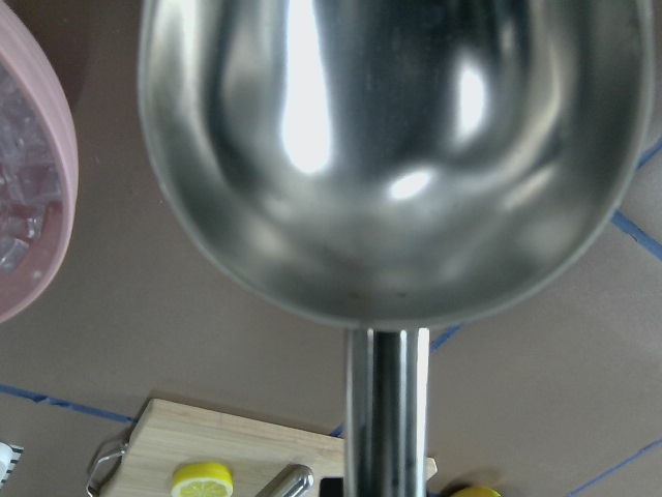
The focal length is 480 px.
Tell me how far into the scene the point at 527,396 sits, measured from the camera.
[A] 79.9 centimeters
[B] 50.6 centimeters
[B]
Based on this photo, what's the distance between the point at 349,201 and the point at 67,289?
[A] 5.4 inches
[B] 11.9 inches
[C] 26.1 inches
[B]
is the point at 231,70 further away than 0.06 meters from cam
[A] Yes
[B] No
[A]
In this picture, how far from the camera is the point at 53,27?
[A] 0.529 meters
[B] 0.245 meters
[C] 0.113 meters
[B]
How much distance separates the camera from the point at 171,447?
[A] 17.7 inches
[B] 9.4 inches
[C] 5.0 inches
[A]
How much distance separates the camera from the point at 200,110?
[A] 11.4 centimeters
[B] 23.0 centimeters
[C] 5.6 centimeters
[A]
